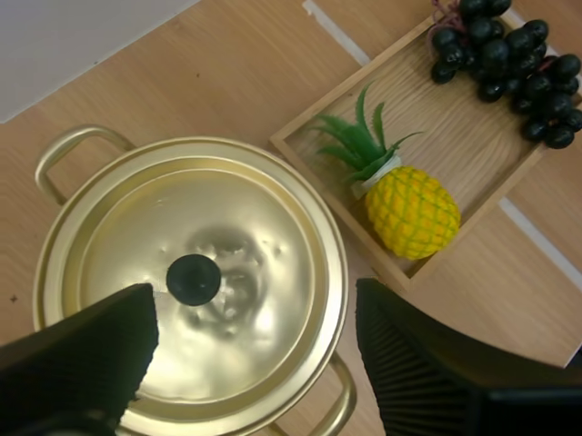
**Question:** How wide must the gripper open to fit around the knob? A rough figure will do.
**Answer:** 29 millimetres, roughly.

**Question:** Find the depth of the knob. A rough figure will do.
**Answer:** I'd estimate 172 millimetres.

